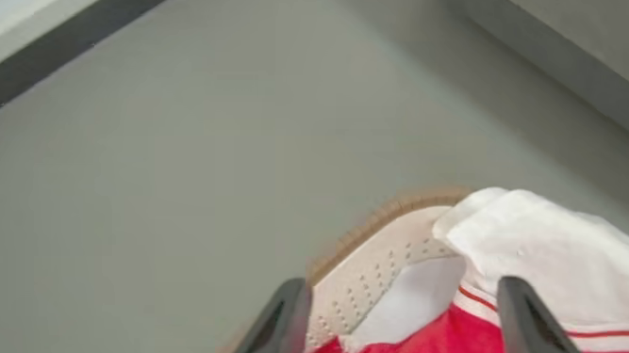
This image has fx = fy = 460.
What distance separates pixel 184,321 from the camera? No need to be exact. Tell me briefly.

Pixel 184,321 lies at roughly 16 inches from the camera.

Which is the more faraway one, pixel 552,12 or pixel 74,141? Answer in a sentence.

In terms of distance to the camera, between pixel 552,12 and pixel 74,141 the larger belongs to pixel 74,141.

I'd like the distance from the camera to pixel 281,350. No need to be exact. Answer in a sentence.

From the viewpoint of this photo, pixel 281,350 is 3 inches away.

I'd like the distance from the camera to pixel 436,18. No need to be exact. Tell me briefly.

In camera coordinates, pixel 436,18 has a depth of 22 inches.

